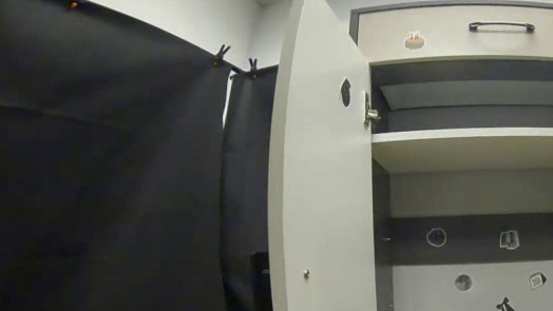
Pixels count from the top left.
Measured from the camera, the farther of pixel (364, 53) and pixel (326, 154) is pixel (364, 53).
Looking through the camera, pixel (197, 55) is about 1148 mm away.
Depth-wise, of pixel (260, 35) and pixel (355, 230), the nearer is pixel (355, 230).
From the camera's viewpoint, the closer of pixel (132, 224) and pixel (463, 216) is pixel (463, 216).
